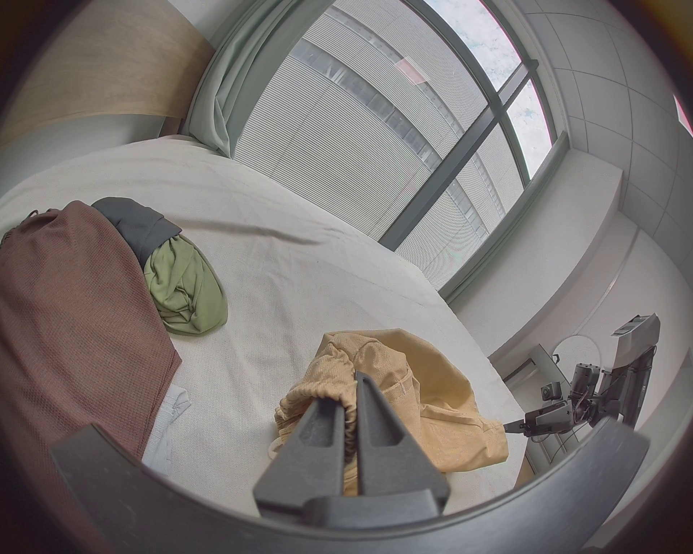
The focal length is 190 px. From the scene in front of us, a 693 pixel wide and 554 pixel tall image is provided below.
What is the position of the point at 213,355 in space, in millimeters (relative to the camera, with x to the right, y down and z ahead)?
(-150, 88, 176)

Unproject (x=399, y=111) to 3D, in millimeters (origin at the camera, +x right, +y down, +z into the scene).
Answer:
(345, -1061, 928)

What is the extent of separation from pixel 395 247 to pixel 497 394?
1.187 m

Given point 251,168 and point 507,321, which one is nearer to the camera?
point 251,168

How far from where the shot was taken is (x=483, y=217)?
5.017 ft

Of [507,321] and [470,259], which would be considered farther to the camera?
[470,259]

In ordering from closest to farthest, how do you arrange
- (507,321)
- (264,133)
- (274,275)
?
(274,275)
(264,133)
(507,321)

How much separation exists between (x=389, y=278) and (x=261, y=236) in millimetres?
570

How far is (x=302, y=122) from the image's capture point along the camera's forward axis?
0.843m

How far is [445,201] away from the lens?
1339 mm

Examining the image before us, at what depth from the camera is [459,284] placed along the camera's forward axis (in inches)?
71.68

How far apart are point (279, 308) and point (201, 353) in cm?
14.3

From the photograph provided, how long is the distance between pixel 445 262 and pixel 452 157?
3.233 ft

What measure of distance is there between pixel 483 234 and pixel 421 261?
804 millimetres

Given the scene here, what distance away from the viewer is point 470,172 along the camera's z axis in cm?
122.3

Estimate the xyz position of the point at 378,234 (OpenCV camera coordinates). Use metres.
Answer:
(0.263, -0.350, 1.493)

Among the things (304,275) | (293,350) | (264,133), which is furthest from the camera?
(264,133)

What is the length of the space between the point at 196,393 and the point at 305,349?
15.8cm

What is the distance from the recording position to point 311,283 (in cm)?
40.9

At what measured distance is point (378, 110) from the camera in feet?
2.944

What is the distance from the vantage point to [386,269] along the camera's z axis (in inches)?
35.86

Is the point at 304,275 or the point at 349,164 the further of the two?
the point at 349,164

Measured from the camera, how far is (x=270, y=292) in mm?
310
